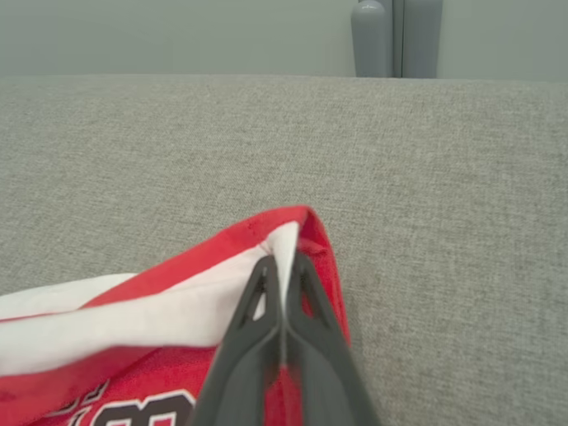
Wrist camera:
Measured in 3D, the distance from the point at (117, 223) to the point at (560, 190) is one hundred seventy-one millimetres.
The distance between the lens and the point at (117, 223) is one hundred seventy-three millimetres.
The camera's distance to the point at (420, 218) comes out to one hundred forty-seven millimetres.
